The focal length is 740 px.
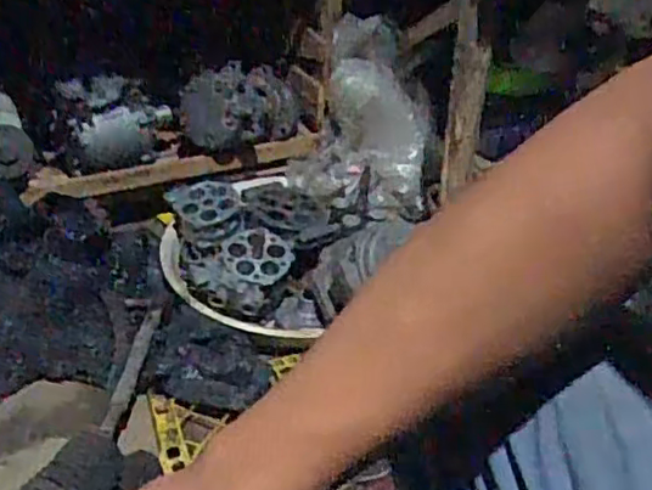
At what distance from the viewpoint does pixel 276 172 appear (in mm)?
1199

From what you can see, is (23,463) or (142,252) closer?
(23,463)

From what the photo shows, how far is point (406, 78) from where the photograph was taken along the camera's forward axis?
111.9 cm

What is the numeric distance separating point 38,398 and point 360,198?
1.737 ft

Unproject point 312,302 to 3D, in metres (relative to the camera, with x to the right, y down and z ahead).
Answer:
(-0.019, 0.076, 0.984)

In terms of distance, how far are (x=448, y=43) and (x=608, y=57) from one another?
0.713 ft

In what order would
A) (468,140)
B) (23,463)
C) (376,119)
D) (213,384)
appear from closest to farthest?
(23,463)
(213,384)
(468,140)
(376,119)

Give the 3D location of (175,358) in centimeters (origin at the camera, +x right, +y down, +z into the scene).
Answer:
(-18.4, 13.9, 90.4)

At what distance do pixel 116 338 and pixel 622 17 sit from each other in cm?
77.7

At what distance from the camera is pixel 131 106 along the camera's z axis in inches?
41.99

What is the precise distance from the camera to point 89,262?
1.008m

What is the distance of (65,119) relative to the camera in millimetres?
1054

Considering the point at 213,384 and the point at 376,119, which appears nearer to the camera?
the point at 213,384

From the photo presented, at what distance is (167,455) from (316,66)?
0.613 metres

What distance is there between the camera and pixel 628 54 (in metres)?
1.018

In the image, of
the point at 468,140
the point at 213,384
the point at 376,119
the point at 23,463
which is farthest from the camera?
the point at 376,119

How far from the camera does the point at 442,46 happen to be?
1.081m

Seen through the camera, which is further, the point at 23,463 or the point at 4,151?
the point at 4,151

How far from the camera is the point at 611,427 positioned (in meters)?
0.351

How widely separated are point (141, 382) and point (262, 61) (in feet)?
1.758

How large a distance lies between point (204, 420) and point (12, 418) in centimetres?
22.6

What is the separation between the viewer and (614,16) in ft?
3.089

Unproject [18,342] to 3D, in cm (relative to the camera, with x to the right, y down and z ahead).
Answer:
(-37.7, 11.9, 89.8)
